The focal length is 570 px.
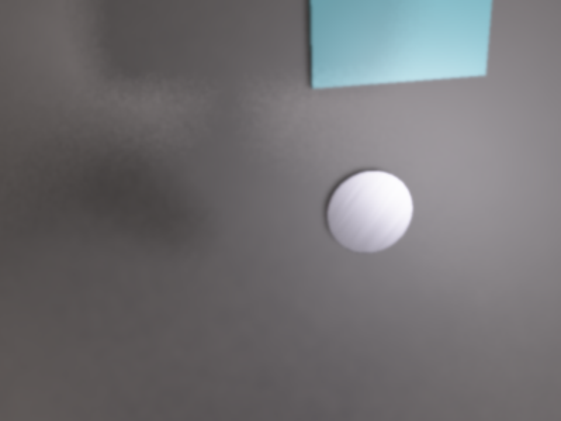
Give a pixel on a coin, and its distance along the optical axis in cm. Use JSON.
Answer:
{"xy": [369, 211], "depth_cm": 17.5}

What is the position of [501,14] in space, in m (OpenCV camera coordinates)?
(0.058, -0.052, 0.167)

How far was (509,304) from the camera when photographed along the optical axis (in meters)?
0.190

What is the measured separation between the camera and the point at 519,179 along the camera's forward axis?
0.588 feet

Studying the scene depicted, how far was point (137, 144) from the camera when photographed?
0.543 feet

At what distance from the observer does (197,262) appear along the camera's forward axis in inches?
6.94

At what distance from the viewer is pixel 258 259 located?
0.584 feet

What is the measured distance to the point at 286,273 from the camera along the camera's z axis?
0.180 metres

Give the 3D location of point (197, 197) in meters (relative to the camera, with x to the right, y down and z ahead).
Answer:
(-0.025, -0.004, 0.171)

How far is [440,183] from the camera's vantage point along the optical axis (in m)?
0.177

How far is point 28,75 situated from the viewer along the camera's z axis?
158 millimetres
